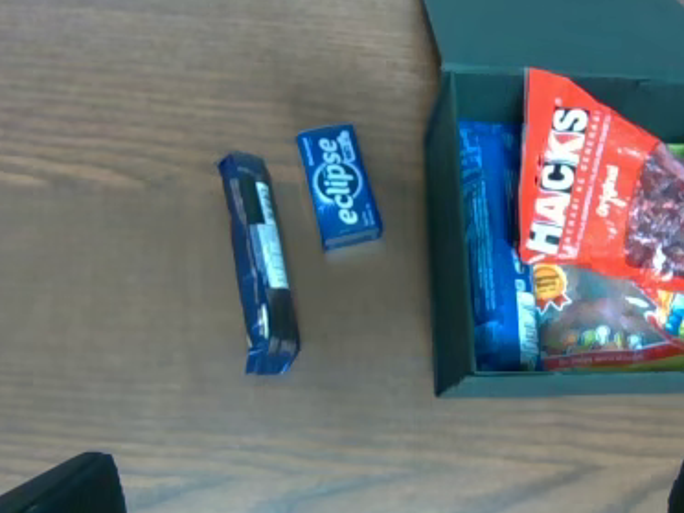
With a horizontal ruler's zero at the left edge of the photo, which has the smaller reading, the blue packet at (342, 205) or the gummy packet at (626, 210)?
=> the blue packet
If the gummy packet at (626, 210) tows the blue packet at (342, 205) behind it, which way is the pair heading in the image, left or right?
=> right
